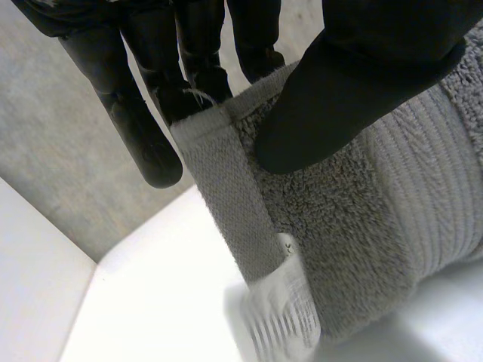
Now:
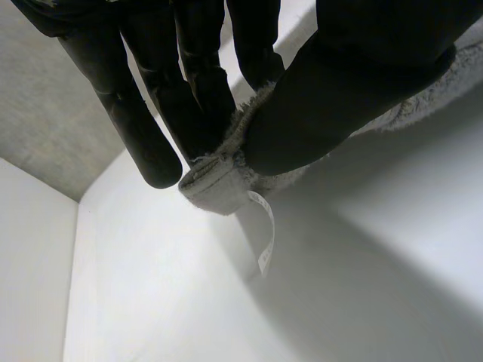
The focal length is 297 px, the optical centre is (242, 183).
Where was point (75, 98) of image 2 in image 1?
[119, 151]
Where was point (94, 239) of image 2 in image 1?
[97, 322]
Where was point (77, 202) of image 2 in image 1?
[95, 262]
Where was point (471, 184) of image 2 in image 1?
out of view
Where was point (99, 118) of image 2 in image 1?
[139, 174]
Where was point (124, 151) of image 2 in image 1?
[159, 213]
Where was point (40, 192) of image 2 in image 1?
[58, 247]
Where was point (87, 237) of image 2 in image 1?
[90, 316]
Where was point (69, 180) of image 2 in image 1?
[93, 237]
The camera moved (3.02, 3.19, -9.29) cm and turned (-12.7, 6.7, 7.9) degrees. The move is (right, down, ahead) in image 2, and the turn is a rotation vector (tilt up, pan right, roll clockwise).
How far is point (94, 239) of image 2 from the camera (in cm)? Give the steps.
Same point in image 1: (97, 322)
Lens distortion: small
Corrected for the turn = (97, 322) rotated by (12.7, -6.7, -7.9) degrees = (82, 274)
Parallax in y = 274 − 239 = 35 px
Pixels from centre = 274 − 183 = 91 px
Depth = (focal length × move down − pixels from centre × move ahead) ÷ parallax = (297 × 3.19 − 91 × (-9.29)) ÷ 35 = (947.43 − (-845.39)) ÷ 35 = 1792.82 ÷ 35 = 51.2 cm
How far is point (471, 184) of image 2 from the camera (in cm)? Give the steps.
Same point in image 1: out of view, so can't triangulate
Depth ≈ 16.9 cm
